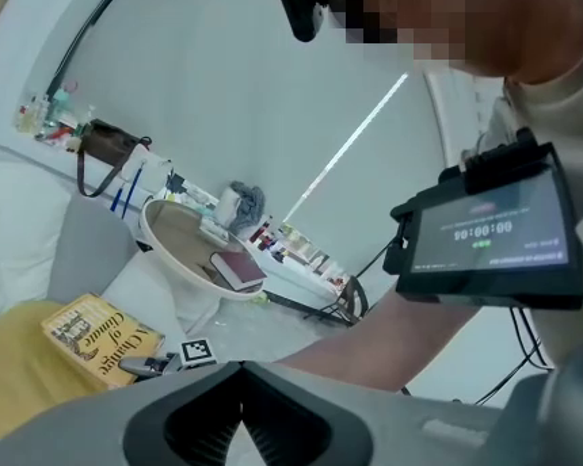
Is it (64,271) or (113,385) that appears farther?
(64,271)

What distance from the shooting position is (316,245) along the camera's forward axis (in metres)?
2.03

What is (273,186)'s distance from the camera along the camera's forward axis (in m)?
1.50

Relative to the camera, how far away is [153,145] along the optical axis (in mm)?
1012

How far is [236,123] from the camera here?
119.0 centimetres

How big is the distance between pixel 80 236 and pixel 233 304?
1129mm

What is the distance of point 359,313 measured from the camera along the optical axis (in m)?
2.11

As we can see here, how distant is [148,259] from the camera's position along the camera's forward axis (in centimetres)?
58.2

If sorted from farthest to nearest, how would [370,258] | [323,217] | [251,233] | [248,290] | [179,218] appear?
[370,258] > [323,217] > [251,233] > [179,218] > [248,290]

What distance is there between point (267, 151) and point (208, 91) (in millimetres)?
530

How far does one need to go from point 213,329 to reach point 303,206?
1.16 m

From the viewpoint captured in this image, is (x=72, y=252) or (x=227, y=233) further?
(x=227, y=233)

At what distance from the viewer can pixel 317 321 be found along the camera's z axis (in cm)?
230.4

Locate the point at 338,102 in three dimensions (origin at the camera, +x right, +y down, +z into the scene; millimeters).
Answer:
(360, -935, 1398)

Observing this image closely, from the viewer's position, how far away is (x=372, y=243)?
2458mm

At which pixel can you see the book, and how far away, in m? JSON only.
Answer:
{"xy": [99, 336], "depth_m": 0.281}

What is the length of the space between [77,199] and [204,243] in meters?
0.56

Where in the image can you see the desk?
(171, 232)

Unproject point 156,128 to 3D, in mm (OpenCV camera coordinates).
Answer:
(-742, -644, 977)
